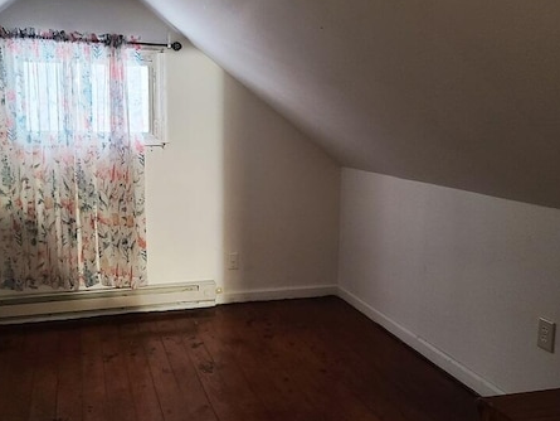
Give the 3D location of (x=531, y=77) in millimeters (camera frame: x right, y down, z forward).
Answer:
(626, -331, 1336)

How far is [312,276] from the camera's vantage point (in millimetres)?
3756

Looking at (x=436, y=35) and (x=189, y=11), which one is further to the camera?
(x=189, y=11)

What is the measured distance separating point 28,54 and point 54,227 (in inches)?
39.2

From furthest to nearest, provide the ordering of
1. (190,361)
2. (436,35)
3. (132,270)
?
(132,270) → (190,361) → (436,35)

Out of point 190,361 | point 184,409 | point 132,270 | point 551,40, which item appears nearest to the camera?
point 551,40

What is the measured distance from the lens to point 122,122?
3.03 metres

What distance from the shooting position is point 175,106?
3270 millimetres

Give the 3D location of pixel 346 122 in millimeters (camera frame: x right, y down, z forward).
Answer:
(332, -439, 2618)

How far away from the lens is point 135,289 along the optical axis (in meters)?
3.25

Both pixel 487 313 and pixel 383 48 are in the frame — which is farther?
pixel 487 313

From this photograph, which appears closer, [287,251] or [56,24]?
[56,24]

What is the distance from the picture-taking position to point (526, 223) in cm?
215

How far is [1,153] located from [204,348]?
5.24ft

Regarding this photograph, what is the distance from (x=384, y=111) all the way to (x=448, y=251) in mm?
864

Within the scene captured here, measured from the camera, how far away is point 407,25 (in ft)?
4.77

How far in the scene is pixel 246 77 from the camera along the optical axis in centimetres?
313

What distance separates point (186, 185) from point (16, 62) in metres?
1.23

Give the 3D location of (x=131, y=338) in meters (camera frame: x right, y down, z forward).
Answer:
(-0.87, 0.74, 2.94)

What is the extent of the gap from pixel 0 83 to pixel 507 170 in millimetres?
2598

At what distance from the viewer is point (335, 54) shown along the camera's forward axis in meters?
1.92

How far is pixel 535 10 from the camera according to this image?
111cm

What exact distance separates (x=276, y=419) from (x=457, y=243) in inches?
47.0
